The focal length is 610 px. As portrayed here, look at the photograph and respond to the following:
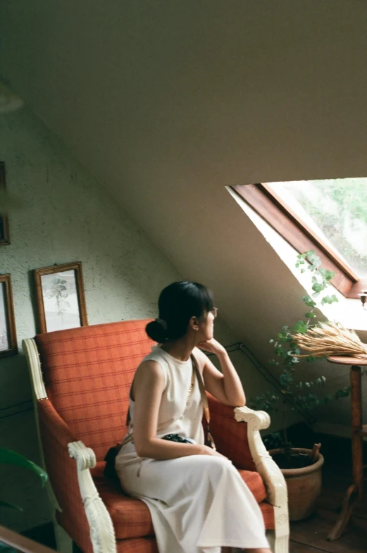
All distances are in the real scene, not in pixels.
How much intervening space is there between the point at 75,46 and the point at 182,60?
0.50 metres

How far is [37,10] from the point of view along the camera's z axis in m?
2.32

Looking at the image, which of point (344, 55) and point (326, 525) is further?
point (326, 525)

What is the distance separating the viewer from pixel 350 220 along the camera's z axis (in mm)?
3121

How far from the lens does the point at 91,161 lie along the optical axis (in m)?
3.11

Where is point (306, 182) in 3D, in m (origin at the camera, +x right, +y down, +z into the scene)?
(0.62, -0.47, 3.05)

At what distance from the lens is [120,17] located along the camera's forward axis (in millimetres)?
2109

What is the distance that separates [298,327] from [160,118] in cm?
128

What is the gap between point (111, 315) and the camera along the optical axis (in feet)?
10.8

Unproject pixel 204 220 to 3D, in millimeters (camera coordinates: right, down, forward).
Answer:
(108, -284, 3113)

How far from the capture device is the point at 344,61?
5.98 feet

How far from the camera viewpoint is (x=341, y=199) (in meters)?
3.07

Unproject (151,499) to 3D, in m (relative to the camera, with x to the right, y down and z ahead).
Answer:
(-0.11, 0.80, 2.18)

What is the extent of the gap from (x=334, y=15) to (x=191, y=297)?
1.12 m

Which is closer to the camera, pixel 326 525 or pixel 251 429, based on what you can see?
pixel 251 429

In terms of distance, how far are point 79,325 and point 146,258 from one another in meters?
0.57

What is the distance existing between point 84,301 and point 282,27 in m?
1.75

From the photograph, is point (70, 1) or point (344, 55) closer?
point (344, 55)

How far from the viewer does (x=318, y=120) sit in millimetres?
2115

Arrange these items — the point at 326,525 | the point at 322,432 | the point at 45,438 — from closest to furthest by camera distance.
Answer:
the point at 45,438, the point at 326,525, the point at 322,432

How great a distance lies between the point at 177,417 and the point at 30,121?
1.59 meters

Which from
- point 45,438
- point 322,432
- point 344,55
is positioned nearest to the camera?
point 344,55

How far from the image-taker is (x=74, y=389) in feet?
8.86
